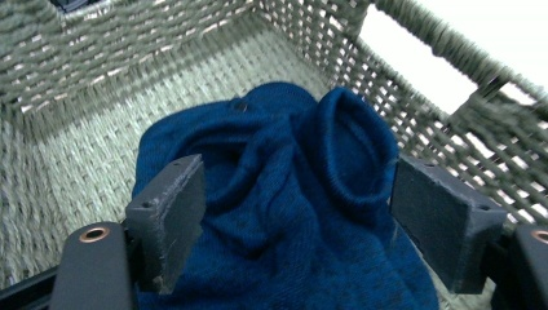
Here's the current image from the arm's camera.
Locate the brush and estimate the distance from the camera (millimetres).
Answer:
not in the image
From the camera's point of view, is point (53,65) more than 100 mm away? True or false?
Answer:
true
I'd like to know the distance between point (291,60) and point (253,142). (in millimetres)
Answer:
approximately 126 mm
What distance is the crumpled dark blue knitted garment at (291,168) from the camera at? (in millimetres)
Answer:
approximately 179 mm
